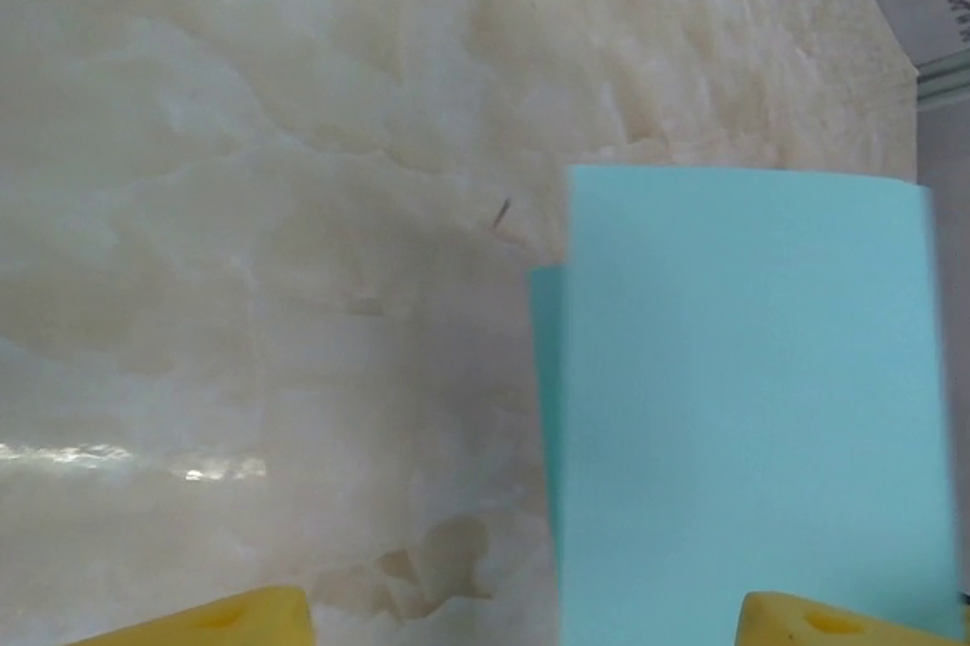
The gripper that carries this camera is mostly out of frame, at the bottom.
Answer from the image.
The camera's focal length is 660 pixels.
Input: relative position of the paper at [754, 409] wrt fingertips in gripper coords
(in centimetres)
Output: Seen from the gripper's frame, the fingertips reach the paper at [754, 409] by moving 5 cm to the right, 0 cm up and 6 cm forward.
